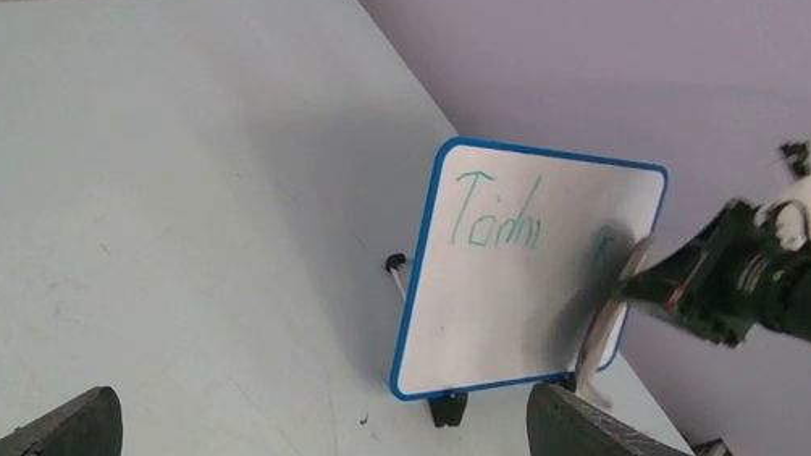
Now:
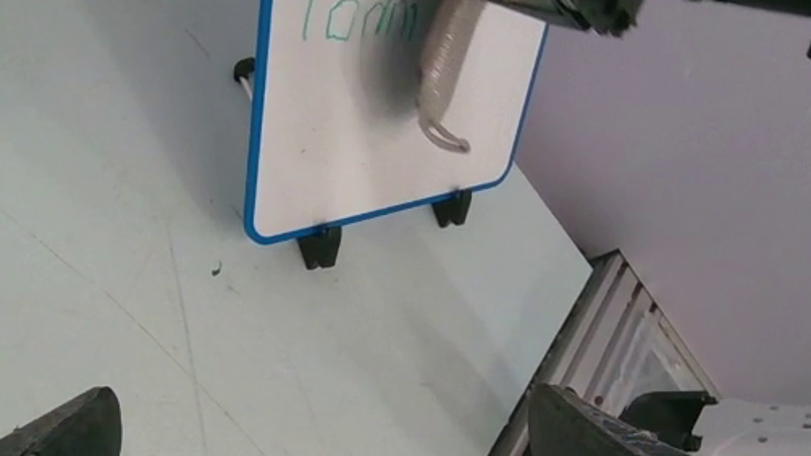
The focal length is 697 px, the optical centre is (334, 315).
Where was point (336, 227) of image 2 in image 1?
[463, 392]
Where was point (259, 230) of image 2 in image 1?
[401, 388]
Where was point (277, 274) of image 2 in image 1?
[411, 428]
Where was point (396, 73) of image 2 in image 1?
[522, 274]
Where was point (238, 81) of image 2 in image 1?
[388, 271]
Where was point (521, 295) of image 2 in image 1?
out of view
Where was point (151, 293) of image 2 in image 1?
[312, 433]
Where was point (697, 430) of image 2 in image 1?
out of view
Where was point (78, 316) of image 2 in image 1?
[257, 444]
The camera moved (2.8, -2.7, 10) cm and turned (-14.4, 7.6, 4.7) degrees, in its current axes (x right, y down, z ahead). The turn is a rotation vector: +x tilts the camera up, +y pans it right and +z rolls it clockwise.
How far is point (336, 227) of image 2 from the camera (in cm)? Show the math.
Match in image 1: (463, 392)
Lens distortion: small
With the camera's turn undone = (463, 392) rotated by (14.4, -7.6, -4.7) degrees = (368, 209)
Disparity in x = 368 - 336 = 32 px
Pixels from centre = 368 - 334 = 34 px
Depth = (focal length * move right - pixels from centre * move ahead) / disparity = (697 * 2.8 - 34 * 10) / 32 = (1951.6 - 340) / 32 = 1611.6 / 32 = 50.4 cm
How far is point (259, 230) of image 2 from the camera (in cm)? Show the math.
Match in image 1: (401, 388)
Lens distortion: small
With the camera's turn undone = (401, 388) rotated by (14.4, -7.6, -4.7) degrees = (307, 210)
Disparity in x = 307 - 259 = 48 px
Pixels from centre = 307 - 334 = -27 px
Depth = (focal length * move right - pixels from centre * move ahead) / disparity = (697 * 2.8 - (-27) * 10) / 48 = (1951.6 - (-270)) / 48 = 2221.6 / 48 = 46.3 cm
